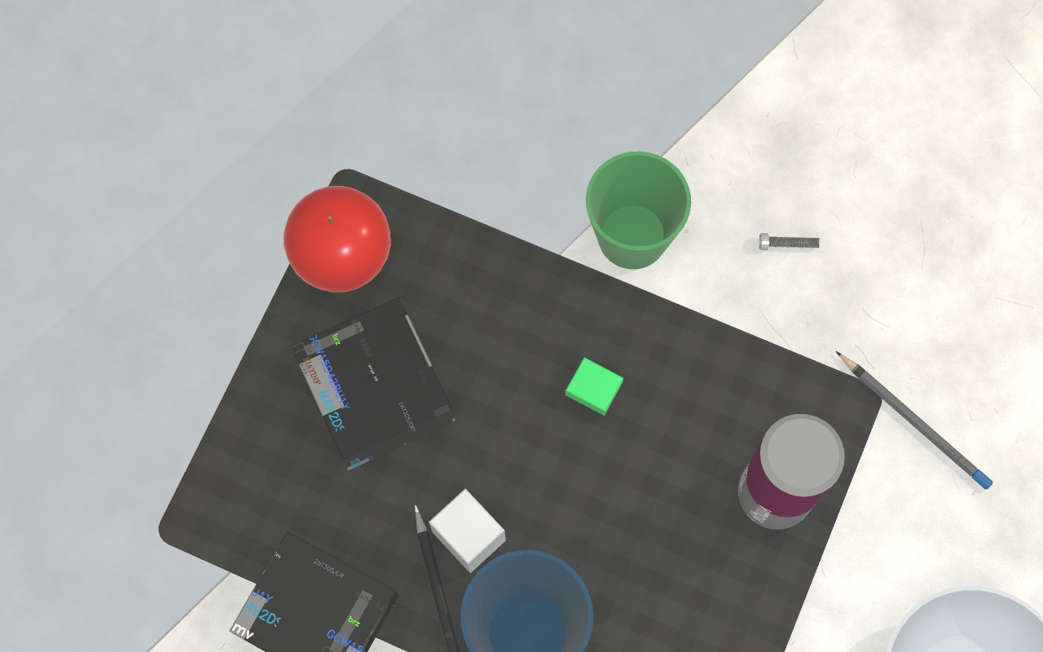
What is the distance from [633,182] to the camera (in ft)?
4.049

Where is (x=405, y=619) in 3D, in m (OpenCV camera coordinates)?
(-0.080, 0.203, 1.184)

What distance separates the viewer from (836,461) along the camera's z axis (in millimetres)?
1076

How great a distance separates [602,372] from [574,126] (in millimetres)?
963

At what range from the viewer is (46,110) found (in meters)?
2.149

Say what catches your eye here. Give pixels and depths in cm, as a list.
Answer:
- pencil (917, 423): 121.4 cm
- bolt (787, 242): 125.0 cm

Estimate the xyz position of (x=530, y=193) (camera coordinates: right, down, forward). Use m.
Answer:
(0.011, -0.163, 2.112)

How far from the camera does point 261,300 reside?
207.7cm

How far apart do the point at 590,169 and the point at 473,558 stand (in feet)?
3.408

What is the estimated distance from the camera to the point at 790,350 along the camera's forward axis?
1237 millimetres

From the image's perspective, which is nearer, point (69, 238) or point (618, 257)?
point (618, 257)

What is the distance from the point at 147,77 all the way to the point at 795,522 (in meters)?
1.262

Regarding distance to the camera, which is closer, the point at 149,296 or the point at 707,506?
the point at 707,506

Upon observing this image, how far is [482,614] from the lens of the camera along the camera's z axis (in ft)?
3.754

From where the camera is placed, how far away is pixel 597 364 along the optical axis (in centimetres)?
121.7

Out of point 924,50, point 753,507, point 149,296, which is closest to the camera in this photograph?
point 753,507

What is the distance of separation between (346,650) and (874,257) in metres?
0.474

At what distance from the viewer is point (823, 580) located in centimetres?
119.1
